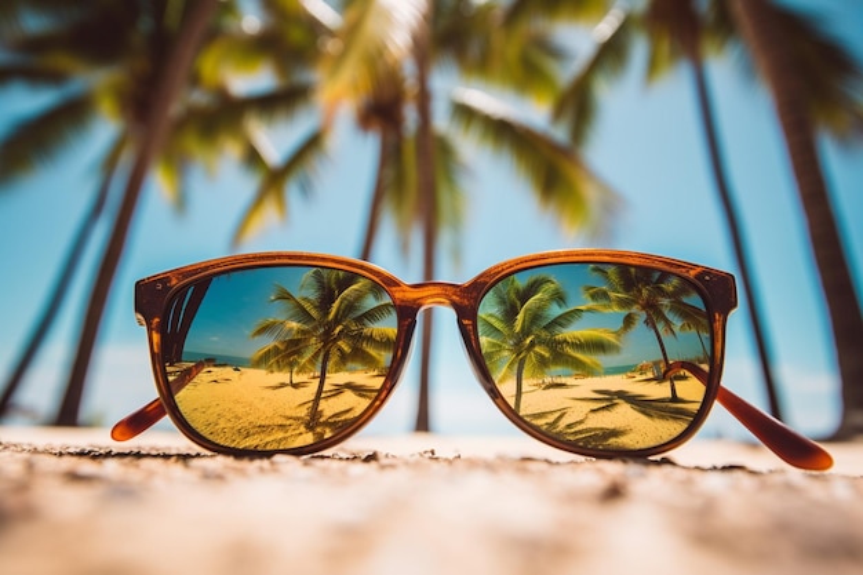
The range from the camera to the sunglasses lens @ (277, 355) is 0.133 m.
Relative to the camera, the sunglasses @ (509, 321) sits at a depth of 0.144 m.
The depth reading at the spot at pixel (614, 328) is 0.140 m.
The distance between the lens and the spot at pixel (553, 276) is 0.144 m.
